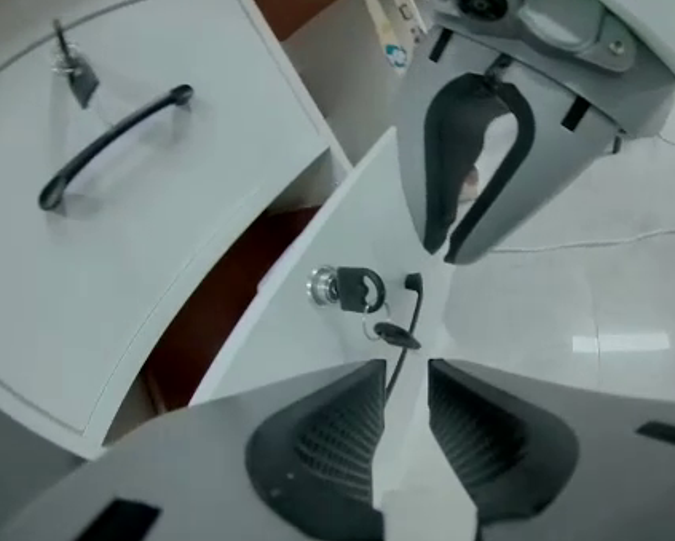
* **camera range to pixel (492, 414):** 6.1 cm
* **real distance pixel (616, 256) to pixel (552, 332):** 22.8 cm
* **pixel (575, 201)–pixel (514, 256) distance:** 22.5 cm
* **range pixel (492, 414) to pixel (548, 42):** 12.7 cm
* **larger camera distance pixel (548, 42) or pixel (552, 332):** pixel (552, 332)
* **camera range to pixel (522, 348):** 36.5 cm
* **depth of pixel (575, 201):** 38.8 cm
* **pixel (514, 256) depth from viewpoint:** 44.9 cm
